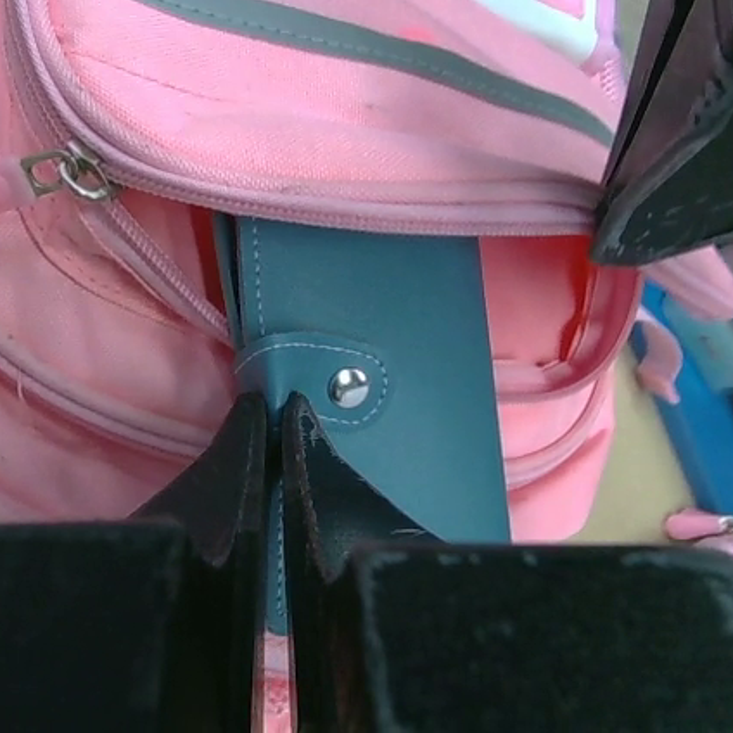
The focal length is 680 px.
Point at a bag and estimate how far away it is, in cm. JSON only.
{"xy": [50, 83], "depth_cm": 12.9}
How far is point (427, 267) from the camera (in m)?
0.168
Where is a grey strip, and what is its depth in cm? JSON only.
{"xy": [211, 7], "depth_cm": 14.6}
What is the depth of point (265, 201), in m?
0.127
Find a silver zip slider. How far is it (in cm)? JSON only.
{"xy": [78, 166], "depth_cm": 13.2}
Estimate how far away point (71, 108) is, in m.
0.128
